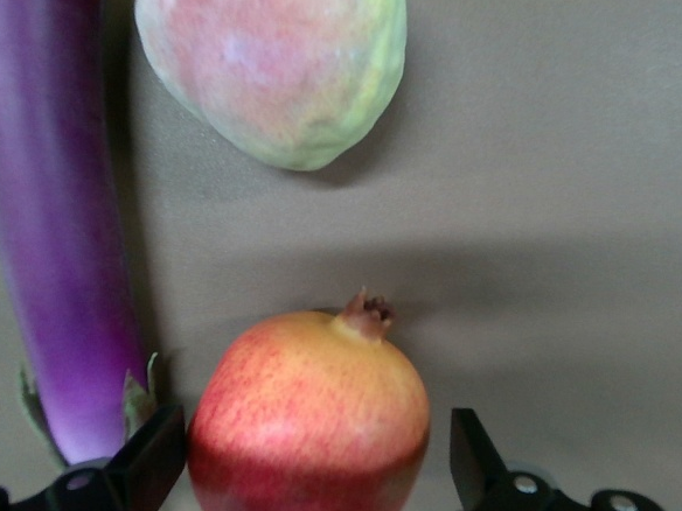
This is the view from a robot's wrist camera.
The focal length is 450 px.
Could you estimate how far the peach at (273, 58) is from the camera?
[A] 169 mm
[B] 113 mm
[C] 255 mm
[B] 113 mm
Would you say the spot at (437, 21) lies more than 330 mm from where the camera is?
[A] Yes
[B] No
[B] No
From the camera's point of view, is the purple eggplant at (53, 228) more than 300 mm away?
[A] Yes
[B] No
[B] No
How much distance separates the camera from the red-yellow fruit at (308, 420)?
[A] 124 mm
[B] 83 mm
[A] 124 mm
Which has the larger distance to the camera, the spot at (109, 405) or the spot at (262, 16)?
[A] the spot at (109, 405)
[B] the spot at (262, 16)
[A] the spot at (109, 405)
Camera-to-spot at (68, 22) range?
[A] 286 mm
[B] 141 mm
[C] 582 mm
[D] 69 mm
[B] 141 mm
I want to know how far the red-yellow fruit at (308, 420) is from the peach at (273, 58).
[A] 95 mm
[B] 152 mm
[C] 242 mm
[D] 60 mm
[A] 95 mm
Distance of the spot at (445, 215) from the lens?
[A] 168 mm
[B] 103 mm
[A] 168 mm
